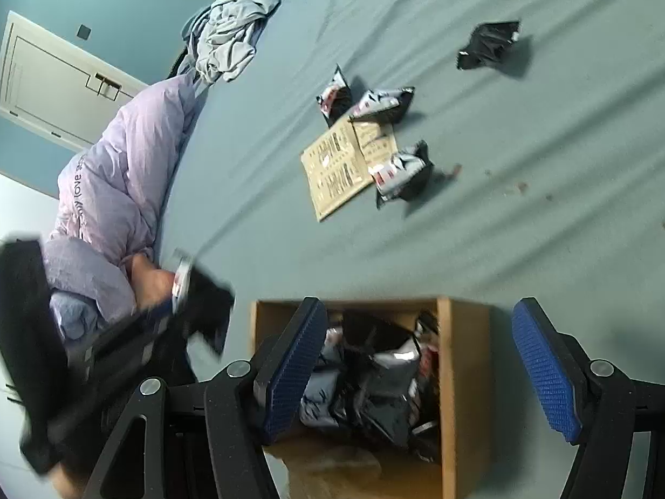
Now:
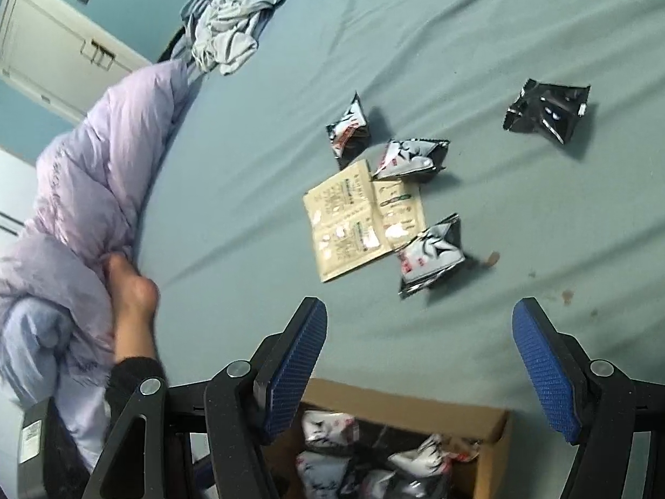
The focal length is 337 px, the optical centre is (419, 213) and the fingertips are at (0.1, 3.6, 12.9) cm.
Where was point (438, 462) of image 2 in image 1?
[417, 356]
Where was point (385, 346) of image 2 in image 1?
[372, 264]
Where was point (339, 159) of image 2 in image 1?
[327, 119]
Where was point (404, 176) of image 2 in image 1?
[377, 117]
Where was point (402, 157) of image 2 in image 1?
[373, 100]
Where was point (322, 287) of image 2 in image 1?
[319, 226]
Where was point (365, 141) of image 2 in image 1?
[348, 101]
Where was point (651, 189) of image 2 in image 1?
[586, 89]
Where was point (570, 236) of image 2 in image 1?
[518, 138]
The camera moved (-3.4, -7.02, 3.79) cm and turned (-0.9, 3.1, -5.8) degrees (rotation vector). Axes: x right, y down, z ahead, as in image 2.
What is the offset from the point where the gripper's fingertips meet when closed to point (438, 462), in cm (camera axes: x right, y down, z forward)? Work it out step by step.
Same point in image 1: (417, 356)
Lens distortion: too large to triangulate
Depth ≈ 17.5 cm
Right of the camera ≈ 1.3 cm
Down from the camera ≈ 16.2 cm
From the fingertips = (right, down, depth) - fingertips = (1.3, 16.2, 17.5) - (0.1, 3.6, 12.9) = (1.2, 12.6, 4.6) cm
Between the fingers? no
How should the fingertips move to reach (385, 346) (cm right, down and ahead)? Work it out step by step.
Same point in image 1: (372, 264)
Lens distortion: too large to triangulate
Depth ≈ 24.1 cm
Right of the camera ≈ -2.5 cm
Down from the camera ≈ 10.1 cm
From the fingertips = (right, down, depth) - fingertips = (-2.5, 10.1, 24.1) - (0.1, 3.6, 12.9) = (-2.6, 6.5, 11.2) cm
Between the fingers? no
